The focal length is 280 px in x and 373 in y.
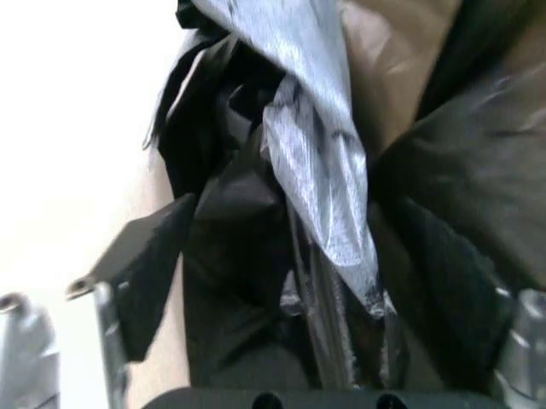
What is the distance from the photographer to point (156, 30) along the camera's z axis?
0.253 meters

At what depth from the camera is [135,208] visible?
262 mm

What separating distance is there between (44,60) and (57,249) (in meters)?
0.115

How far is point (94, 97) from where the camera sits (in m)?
0.232

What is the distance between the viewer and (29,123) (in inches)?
8.29

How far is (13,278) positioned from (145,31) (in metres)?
0.189

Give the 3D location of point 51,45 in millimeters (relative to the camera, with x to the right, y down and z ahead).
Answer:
(-172, -96, 212)

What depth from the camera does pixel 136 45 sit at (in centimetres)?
24.5

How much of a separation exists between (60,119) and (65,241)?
7.7 cm

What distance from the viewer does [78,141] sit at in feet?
0.752

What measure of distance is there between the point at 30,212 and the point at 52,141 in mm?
46

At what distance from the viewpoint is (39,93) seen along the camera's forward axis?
212mm

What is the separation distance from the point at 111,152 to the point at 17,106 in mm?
66

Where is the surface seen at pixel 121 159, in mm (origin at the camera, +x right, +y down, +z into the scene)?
(-137, -34, 250)

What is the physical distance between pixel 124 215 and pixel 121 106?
75 mm

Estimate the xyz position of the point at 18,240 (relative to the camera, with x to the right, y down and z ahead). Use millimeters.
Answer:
(-201, 19, 215)

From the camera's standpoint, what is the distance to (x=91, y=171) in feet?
0.780

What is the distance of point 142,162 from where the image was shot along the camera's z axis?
0.854 ft
